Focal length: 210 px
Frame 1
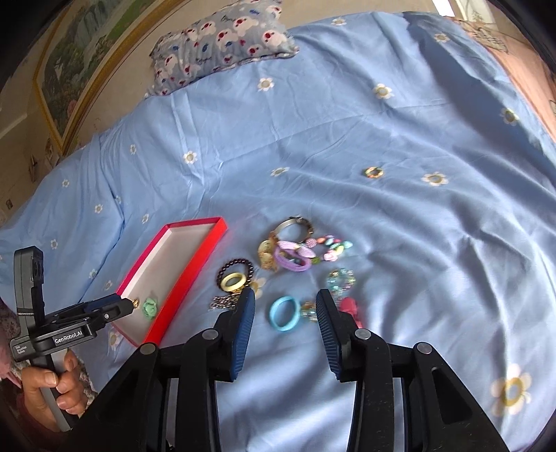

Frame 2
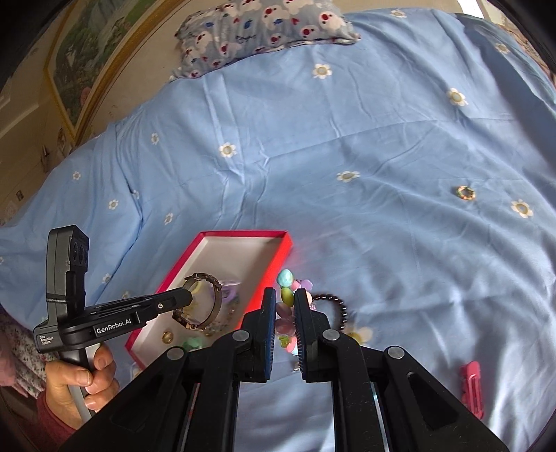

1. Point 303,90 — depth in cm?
The estimated depth of point 303,90 from the camera is 43.4 centimetres.
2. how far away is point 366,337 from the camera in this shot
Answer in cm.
Point 366,337 lies at roughly 18.6 centimetres from the camera.
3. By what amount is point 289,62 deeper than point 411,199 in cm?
How much farther point 289,62 is than point 411,199 from the camera: 14.1 centimetres.
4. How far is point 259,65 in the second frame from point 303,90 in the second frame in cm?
Straight-line distance, point 259,65 in the second frame to point 303,90 in the second frame: 15.1 centimetres.
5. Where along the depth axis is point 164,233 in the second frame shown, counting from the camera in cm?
In camera coordinates, point 164,233 in the second frame shown has a depth of 61.0 centimetres.
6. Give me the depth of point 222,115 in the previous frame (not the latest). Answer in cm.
From the lens, point 222,115 in the previous frame (not the latest) is about 56.2 centimetres away.
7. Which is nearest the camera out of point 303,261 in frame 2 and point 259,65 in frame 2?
Of point 303,261 in frame 2 and point 259,65 in frame 2, the camera is closer to point 303,261 in frame 2.
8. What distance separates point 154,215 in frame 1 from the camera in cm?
Point 154,215 in frame 1 has a depth from the camera of 69.6 centimetres.
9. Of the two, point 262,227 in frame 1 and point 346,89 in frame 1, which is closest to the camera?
Point 262,227 in frame 1 and point 346,89 in frame 1 differ in depth, and the closer of them is point 262,227 in frame 1.
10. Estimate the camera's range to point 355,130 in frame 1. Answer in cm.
Measured from the camera, point 355,130 in frame 1 is 42.6 centimetres away.
